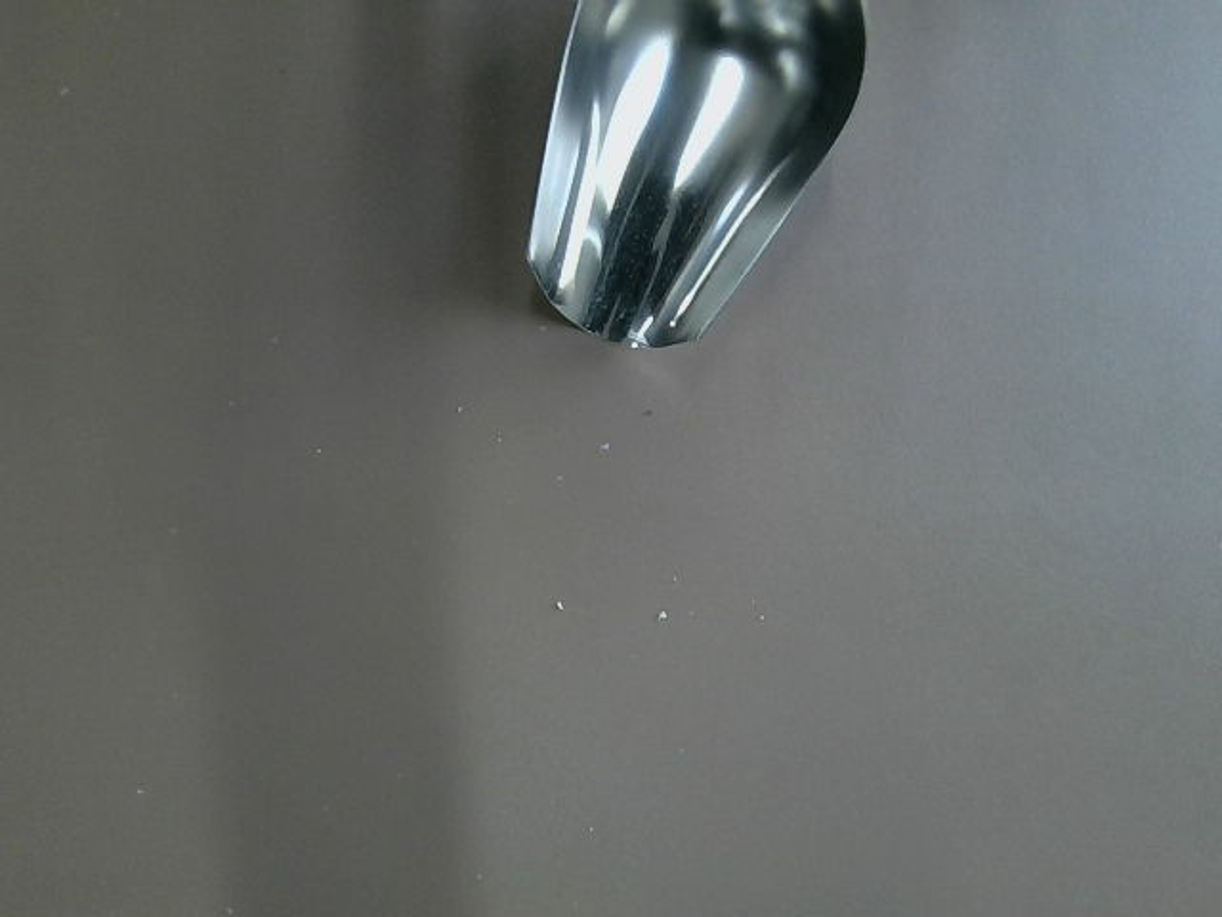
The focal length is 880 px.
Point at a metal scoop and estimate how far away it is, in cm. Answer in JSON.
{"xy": [697, 113], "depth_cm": 30.8}
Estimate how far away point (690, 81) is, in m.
0.307
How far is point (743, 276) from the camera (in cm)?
31.4
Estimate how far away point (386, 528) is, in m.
0.332
